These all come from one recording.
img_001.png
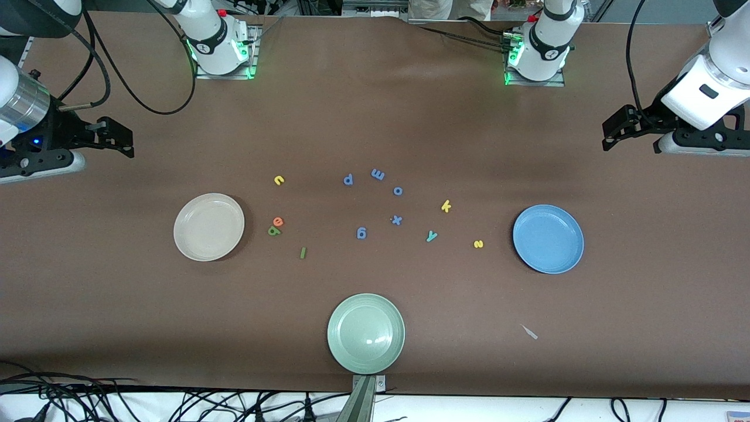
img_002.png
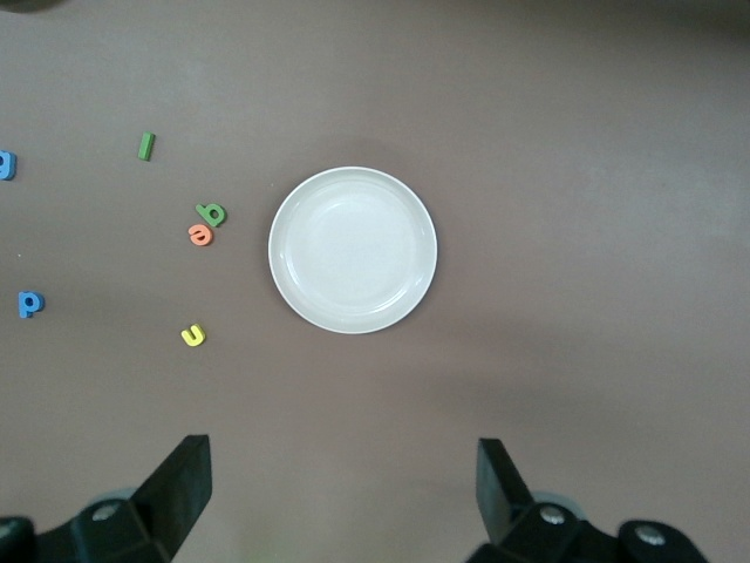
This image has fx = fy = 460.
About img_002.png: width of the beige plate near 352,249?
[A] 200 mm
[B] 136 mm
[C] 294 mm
A
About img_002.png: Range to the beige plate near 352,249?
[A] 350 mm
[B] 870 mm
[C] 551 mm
C
